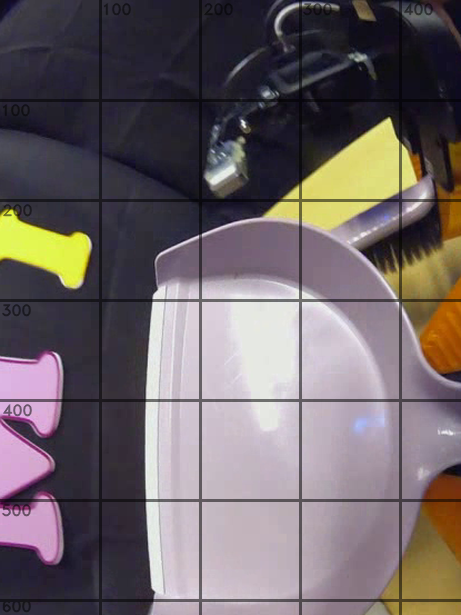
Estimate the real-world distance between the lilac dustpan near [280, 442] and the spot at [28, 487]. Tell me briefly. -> 50.1 centimeters or so.
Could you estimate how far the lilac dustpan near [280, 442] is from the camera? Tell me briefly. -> 14.2 centimeters or so.
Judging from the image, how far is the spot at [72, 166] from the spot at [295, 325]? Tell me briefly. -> Close to 91.5 centimeters.
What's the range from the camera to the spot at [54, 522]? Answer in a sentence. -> It's about 40.4 centimeters away.
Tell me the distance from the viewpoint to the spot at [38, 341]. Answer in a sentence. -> The spot at [38, 341] sits about 54.0 centimeters away.
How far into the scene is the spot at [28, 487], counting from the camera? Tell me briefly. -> 41.0 centimeters or so.
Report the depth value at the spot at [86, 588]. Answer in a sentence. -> Its depth is about 37.2 centimeters.
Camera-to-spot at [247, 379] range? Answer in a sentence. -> It's about 15.8 centimeters away.
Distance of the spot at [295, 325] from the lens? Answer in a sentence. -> I'd say 15.8 centimeters.
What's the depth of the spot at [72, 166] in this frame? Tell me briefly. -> Approximately 80.3 centimeters.
